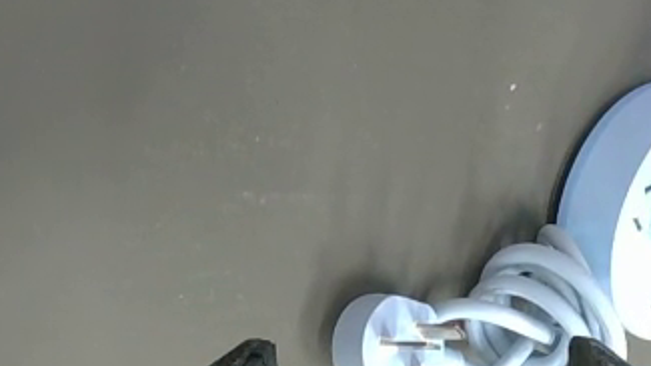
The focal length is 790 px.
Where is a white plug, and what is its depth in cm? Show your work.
Location: (393, 357)
Edges: (333, 349), (453, 349)
Span in pixels = 453 - 333 = 120 px
Physical span ≈ 4.1 cm
Depth = focal length * physical span / span in pixels = 790 * 4.1 / 120 = 27.0 cm
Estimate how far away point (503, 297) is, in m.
0.265
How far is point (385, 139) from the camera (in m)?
0.243
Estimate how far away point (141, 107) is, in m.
0.196
